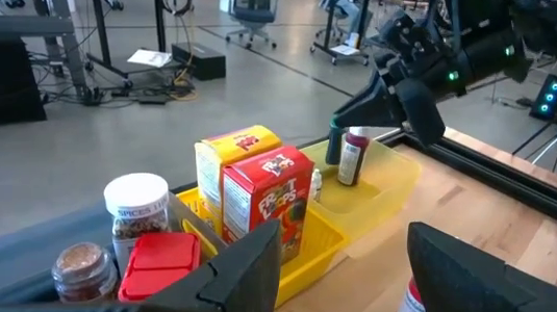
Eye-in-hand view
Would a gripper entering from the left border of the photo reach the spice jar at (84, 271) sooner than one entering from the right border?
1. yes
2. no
1.
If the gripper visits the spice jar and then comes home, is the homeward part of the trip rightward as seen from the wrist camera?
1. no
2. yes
2.
